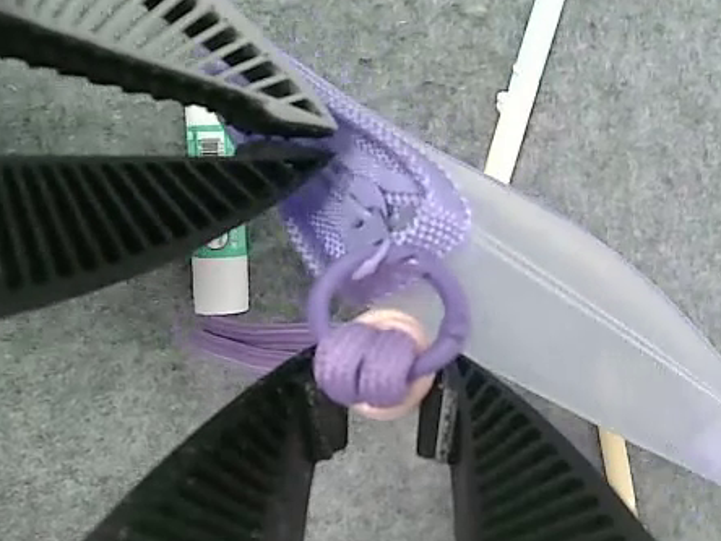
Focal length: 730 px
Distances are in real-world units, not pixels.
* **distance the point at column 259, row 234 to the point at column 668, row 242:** 7 inches
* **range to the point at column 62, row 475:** 11 inches
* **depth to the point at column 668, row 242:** 13 inches
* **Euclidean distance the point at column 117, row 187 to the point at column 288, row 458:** 2 inches
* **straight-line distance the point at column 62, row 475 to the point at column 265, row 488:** 9 inches
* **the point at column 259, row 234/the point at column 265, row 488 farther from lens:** the point at column 259, row 234
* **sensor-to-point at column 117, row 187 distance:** 5 inches
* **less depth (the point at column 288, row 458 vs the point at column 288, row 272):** the point at column 288, row 458
